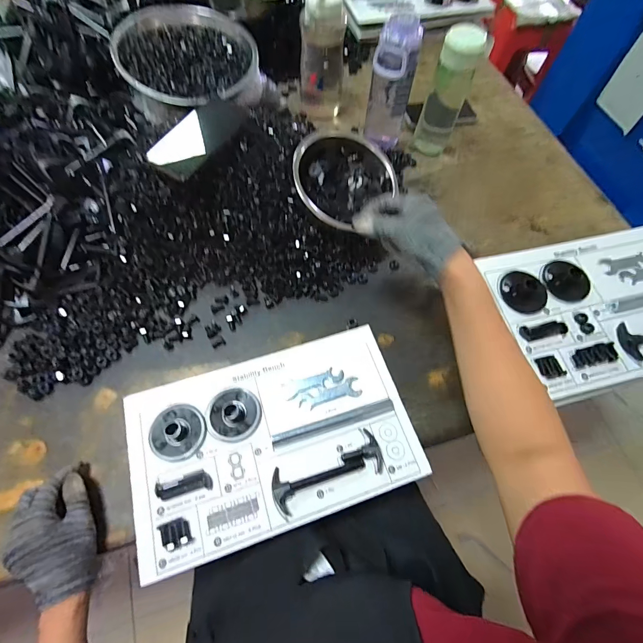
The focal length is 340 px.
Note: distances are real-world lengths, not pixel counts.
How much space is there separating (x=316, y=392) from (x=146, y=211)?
378 mm

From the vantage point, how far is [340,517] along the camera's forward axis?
0.47 metres

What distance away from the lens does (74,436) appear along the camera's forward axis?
0.47 metres

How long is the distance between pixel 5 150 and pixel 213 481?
0.55m

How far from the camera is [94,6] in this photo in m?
0.68

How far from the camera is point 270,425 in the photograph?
1.542ft

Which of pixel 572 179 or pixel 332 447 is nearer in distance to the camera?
pixel 332 447

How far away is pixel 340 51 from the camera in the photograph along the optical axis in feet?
2.19

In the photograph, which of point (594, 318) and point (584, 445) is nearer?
point (594, 318)

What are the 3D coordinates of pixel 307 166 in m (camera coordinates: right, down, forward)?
(-0.022, -0.254, 0.557)

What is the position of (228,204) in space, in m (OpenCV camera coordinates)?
(-0.148, -0.185, 0.542)

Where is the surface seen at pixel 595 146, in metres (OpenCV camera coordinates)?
(1.186, -0.759, 1.479)

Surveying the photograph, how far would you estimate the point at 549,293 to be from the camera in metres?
0.52

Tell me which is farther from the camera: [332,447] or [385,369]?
[385,369]

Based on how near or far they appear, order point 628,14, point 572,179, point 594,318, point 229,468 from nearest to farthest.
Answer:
point 229,468 < point 594,318 < point 572,179 < point 628,14

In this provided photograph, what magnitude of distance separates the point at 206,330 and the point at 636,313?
64.3 centimetres

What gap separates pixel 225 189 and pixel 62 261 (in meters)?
0.27

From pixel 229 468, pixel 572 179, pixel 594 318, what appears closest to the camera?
pixel 229 468

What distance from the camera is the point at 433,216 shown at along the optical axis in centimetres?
38.6

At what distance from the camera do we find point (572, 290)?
0.52 metres

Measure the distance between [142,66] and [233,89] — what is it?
16.2 centimetres

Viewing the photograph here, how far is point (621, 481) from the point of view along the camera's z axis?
127.5 cm

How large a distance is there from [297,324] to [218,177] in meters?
0.26
